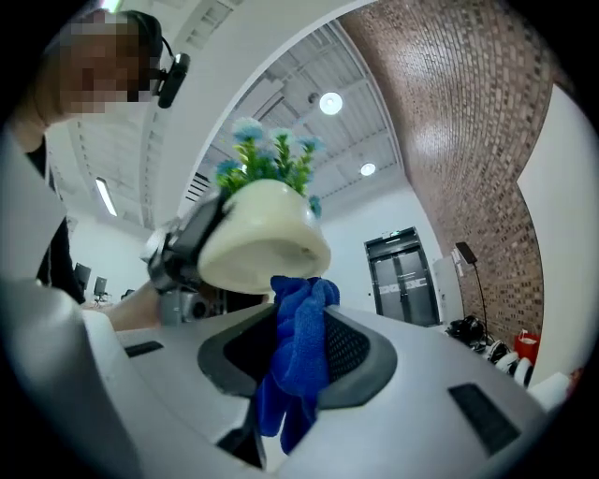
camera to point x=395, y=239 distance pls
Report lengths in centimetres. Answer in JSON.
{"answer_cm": 434.0}

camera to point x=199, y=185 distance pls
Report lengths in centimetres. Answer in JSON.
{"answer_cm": 309.1}

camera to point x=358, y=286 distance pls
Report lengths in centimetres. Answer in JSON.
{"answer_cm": 459.7}

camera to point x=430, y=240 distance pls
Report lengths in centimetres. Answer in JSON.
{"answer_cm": 352.5}

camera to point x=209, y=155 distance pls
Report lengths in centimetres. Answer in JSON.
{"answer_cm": 436.7}

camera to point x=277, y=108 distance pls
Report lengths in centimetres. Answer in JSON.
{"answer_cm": 326.2}

